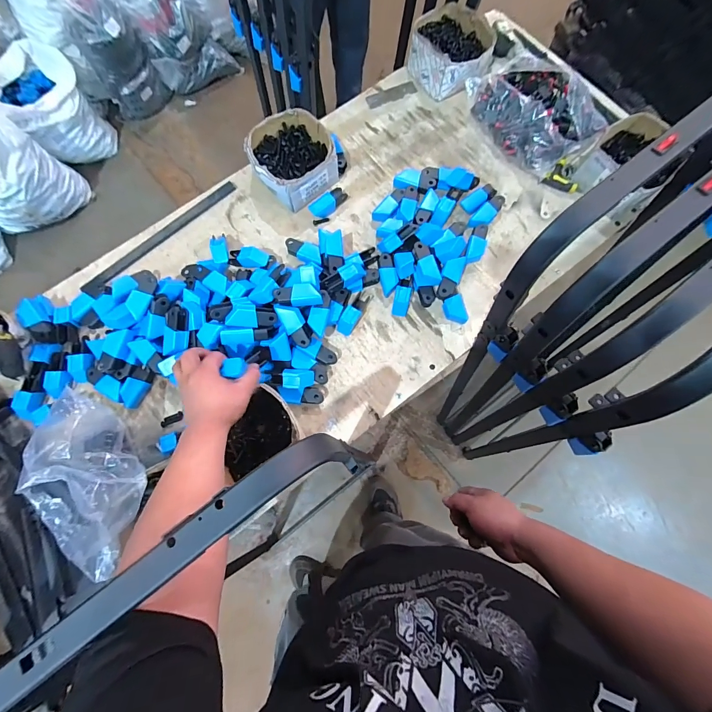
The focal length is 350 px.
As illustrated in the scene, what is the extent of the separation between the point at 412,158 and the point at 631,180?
509 mm

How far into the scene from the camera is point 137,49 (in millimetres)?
1709

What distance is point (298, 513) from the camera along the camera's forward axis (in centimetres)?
133.9

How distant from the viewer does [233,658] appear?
3.883 feet

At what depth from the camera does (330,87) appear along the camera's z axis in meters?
1.654

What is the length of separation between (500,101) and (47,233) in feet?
6.872

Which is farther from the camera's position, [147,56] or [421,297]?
[147,56]

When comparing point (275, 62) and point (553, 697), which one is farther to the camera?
point (275, 62)

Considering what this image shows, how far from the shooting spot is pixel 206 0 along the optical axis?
6.210 feet

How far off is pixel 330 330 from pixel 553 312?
39.5cm

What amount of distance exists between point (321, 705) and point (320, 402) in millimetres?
435

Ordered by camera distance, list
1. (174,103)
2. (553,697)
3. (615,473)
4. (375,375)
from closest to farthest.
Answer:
(553,697) → (375,375) → (615,473) → (174,103)

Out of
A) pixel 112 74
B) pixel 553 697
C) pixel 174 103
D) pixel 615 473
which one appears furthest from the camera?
pixel 174 103

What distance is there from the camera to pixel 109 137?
1823mm

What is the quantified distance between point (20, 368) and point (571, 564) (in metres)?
0.881

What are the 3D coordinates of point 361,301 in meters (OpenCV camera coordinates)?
(0.010, -0.107, 0.689)

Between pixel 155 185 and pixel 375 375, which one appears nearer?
pixel 375 375

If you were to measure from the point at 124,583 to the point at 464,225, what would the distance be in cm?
77.9

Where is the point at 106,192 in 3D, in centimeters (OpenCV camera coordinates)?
(-129.2, -84.4, 179.9)

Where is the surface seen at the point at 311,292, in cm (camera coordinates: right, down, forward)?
(-8.0, -11.5, 62.6)

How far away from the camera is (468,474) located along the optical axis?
4.522 ft

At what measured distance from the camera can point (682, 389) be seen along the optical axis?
0.370m

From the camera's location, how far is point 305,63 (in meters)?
0.681
